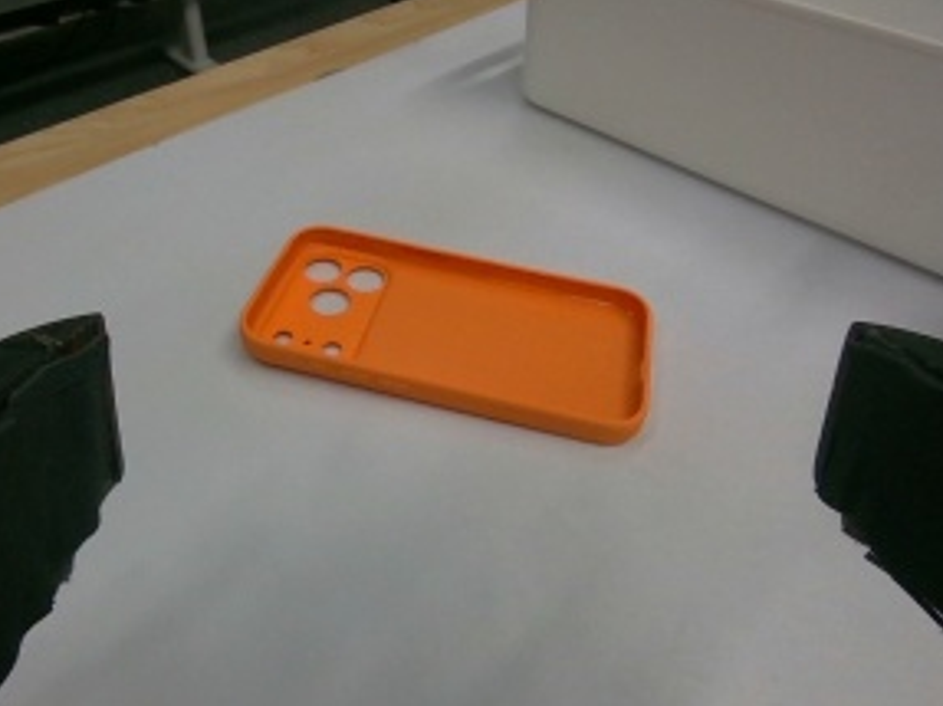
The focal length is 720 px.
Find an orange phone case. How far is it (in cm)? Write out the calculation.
Pixel: (491, 339)
Edges: (260, 282), (650, 375)
Apparent size = sqrt((650 - 260)**2 + (375 - 282)**2) = 401 px
Actual size ~ 15.6 cm
Distance from the camera = focal length * actual size / apparent size = 720 * 15.6 / 401 = 28.0 cm
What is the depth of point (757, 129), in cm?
33.1
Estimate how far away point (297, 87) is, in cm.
48.4
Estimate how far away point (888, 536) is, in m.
0.077
